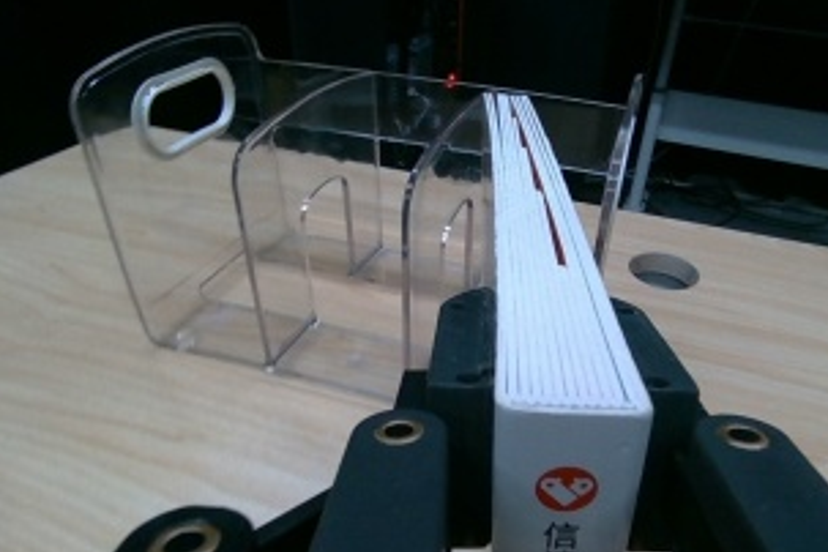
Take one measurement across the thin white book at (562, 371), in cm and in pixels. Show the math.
Physical size ≈ 1.7 cm
Edges: (497, 371), (636, 371)
Size in pixels = 636 - 497 = 139 px
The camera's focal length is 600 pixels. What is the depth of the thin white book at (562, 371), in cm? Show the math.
Depth = focal length * physical size / size in pixels = 600 * 1.7 / 139 = 7.3 cm
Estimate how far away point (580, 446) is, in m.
0.070
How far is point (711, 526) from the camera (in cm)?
6.6
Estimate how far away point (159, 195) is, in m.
0.318
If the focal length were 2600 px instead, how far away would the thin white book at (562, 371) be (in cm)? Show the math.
Depth = focal length * physical size / size in pixels = 2600 * 1.7 / 139 = 31.8 cm
